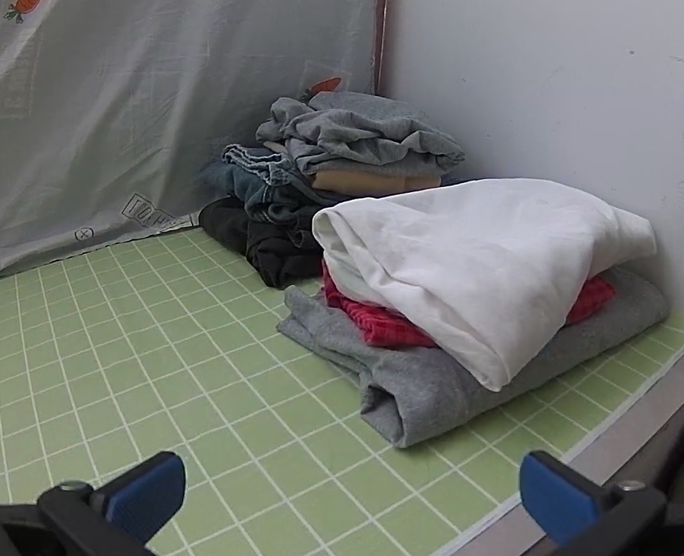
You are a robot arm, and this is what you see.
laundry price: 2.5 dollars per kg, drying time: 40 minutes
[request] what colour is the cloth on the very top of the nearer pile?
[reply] white
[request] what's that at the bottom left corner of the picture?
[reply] It's a black gripper finger with a blue pad.
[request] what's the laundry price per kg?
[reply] The laundry price is 2.5 dollars per kg.
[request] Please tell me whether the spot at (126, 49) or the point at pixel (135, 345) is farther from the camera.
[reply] spot at (126, 49)
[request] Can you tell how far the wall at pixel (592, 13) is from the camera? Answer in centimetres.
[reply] 51.4
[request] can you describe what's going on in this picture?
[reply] Two piles of folded clothes sit on a green surface with a white grid pattern, next to a pale wall and a hanging light-coloured sheet. The nearer pile has white, red and grey fabric, and the one behind has grey, tan, denim and black items. Two gripper fingers with blue pads show at the bottom corners.
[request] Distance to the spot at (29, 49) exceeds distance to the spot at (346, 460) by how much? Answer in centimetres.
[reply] 22.0
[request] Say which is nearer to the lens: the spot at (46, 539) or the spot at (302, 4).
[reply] spot at (46, 539)
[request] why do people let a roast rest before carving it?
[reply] Resting lets the juices settle back into the meat so it stays moist when cut.
